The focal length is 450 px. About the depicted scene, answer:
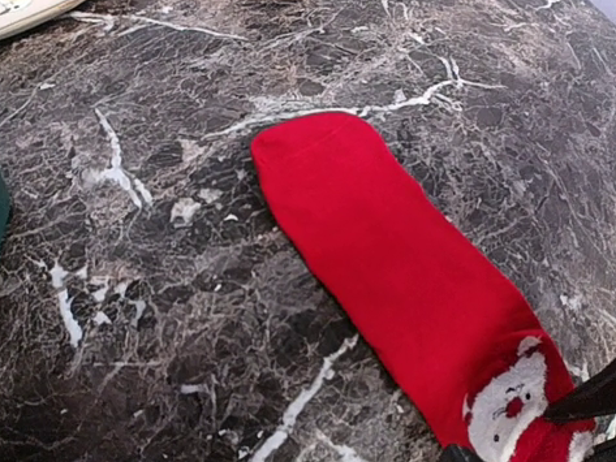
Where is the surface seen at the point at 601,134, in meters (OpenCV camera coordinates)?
(0.251, -0.083, 0.321)

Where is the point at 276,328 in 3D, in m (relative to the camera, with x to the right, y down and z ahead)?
(-0.013, 0.042, 0.190)

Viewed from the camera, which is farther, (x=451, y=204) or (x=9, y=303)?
(x=451, y=204)

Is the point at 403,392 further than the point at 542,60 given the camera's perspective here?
No

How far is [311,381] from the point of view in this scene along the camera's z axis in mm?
182

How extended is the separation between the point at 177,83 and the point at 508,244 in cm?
21.1

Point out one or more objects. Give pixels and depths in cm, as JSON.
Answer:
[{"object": "bright red sock", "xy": [405, 264], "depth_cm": 20.9}]

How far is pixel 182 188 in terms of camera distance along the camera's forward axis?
0.691ft

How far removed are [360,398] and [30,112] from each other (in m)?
0.228

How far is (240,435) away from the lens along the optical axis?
0.166 metres

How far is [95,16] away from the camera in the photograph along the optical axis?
25.6 cm

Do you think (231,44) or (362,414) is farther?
(231,44)

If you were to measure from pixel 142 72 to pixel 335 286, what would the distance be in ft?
0.546

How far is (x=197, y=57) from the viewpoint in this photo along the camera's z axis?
0.831 ft

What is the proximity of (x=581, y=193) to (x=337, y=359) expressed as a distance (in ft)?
0.718

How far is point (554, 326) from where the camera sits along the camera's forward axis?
223 mm

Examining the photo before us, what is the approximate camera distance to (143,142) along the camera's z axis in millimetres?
218

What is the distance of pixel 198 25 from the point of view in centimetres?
26.9
